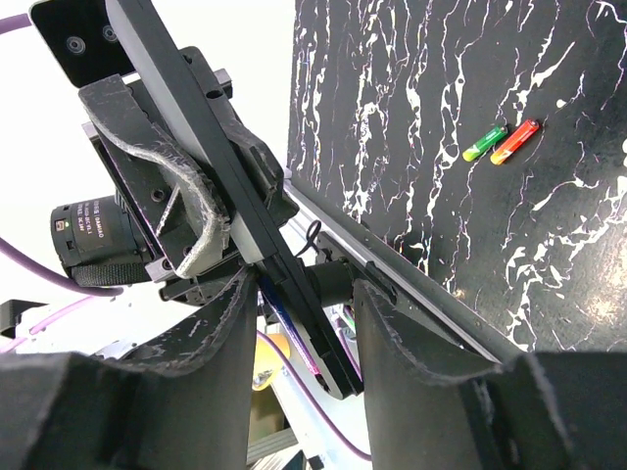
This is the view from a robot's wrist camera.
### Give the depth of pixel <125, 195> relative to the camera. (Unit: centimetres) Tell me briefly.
Pixel <125, 195> lies at roughly 19.1 cm from the camera.

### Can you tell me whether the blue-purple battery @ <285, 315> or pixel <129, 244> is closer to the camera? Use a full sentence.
Of the blue-purple battery @ <285, 315> and pixel <129, 244>, the camera is closer to the blue-purple battery @ <285, 315>.

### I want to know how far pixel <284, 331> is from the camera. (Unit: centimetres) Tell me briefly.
The camera is separated from pixel <284, 331> by 86.2 cm.

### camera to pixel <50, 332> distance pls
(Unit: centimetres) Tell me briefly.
The distance between the lens and pixel <50, 332> is 35.7 cm.

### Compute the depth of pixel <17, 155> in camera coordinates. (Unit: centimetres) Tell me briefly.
The scene depth at pixel <17, 155> is 56.5 cm.

